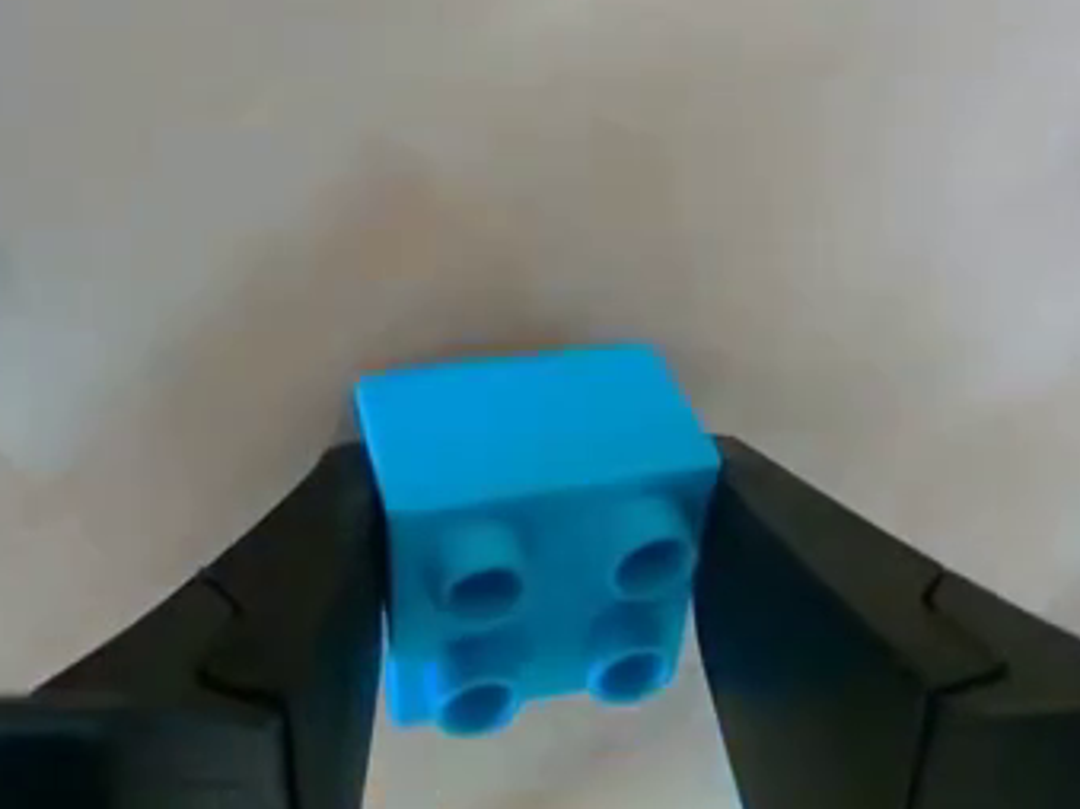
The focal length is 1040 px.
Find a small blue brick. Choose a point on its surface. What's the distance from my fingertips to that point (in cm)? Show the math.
Where the fingertips would meet: pixel (541, 483), depth ≈ 11.0 cm
Small blue brick: pixel (530, 530), depth ≈ 9.3 cm
Ahead = object depth − fingertip depth = 9.3 − 11.0 = -1.7 cm
Right of the fingertips ≈ -0.2 cm
Down from the fingertips ≈ 0.2 cm
Straight-line distance = √(ahead² + right² + down²) = √((-1.7)² + (-0.2)² + 0.2²) = 1.7 cm
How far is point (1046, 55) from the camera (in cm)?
11.1
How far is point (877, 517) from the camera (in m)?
0.142
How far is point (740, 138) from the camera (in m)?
0.106
